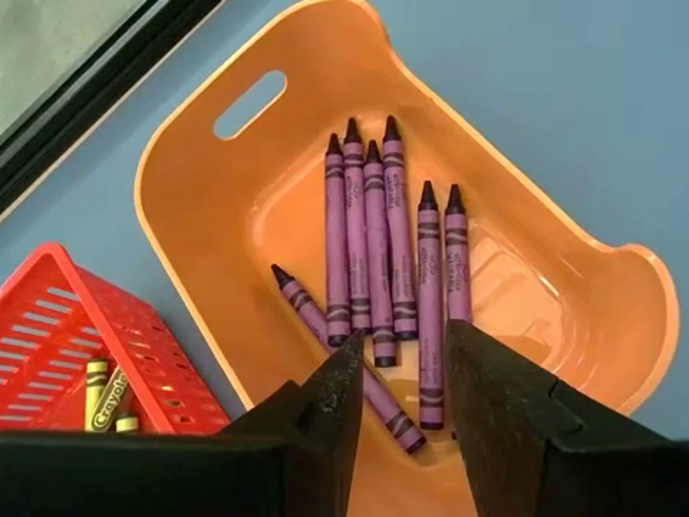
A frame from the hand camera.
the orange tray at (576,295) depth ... 15.5 cm
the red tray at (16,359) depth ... 19.6 cm
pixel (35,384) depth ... 20.9 cm
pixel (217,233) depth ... 19.1 cm
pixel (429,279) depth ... 17.1 cm
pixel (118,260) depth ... 23.7 cm
